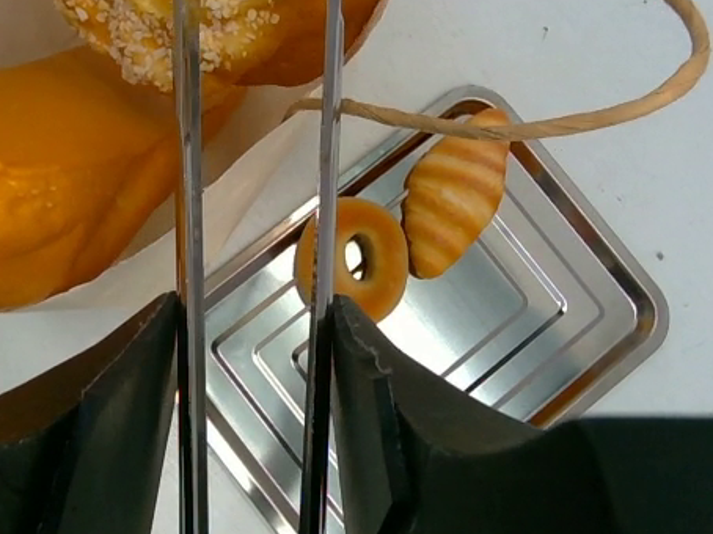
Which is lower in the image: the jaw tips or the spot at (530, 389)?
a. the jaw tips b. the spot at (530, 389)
b.
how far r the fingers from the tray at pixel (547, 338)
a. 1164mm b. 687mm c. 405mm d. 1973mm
c.
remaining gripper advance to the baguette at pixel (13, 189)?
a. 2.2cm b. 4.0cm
b.
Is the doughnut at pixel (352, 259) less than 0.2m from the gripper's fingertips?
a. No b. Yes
a.
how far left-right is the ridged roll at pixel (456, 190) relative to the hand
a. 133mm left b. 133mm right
b.
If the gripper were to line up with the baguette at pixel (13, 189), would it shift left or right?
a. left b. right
a.
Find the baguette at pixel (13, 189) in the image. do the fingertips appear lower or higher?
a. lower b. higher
a.
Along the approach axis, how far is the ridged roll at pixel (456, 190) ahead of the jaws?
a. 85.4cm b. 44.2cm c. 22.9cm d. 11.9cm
c.
